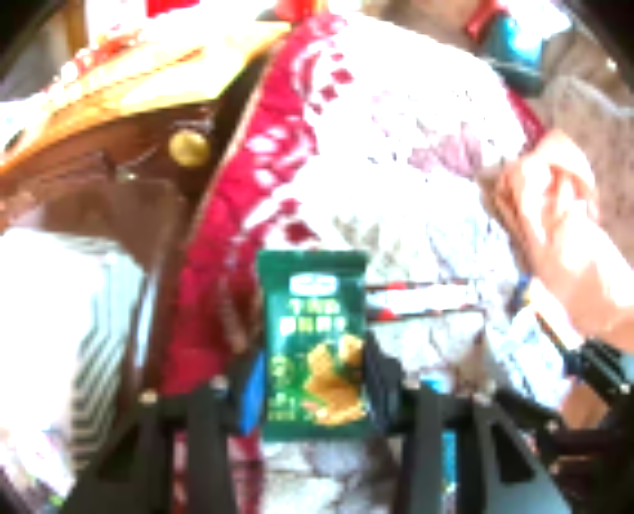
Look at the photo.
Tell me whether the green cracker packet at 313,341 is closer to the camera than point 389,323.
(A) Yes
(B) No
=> (A)
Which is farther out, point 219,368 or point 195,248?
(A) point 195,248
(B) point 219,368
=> (A)
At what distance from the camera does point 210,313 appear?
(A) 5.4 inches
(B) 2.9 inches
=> (A)
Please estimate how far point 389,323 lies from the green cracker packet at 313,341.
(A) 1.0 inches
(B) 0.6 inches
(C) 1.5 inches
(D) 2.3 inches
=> (D)
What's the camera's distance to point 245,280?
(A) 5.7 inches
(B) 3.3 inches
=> (A)
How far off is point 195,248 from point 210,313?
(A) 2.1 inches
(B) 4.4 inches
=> (A)
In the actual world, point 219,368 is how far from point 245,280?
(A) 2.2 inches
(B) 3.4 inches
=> (A)
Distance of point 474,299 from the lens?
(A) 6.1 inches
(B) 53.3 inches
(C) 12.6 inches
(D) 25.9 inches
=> (A)
